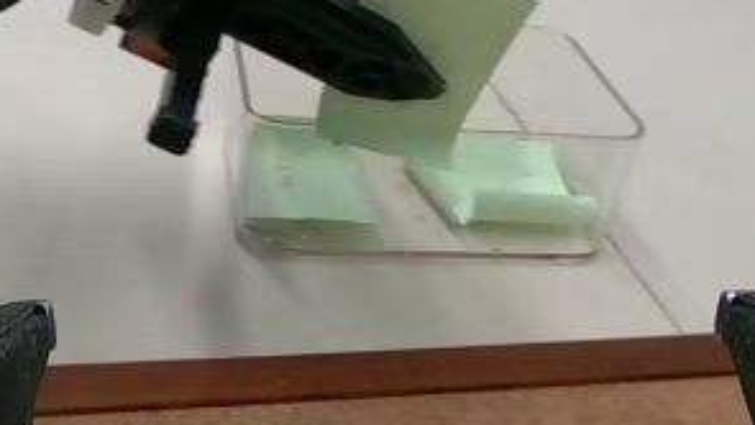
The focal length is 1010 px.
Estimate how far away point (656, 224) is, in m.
0.416
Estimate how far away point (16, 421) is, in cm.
9.1
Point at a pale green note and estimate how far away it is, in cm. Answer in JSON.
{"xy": [305, 175], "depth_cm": 40.7}
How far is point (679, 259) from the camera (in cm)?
39.5
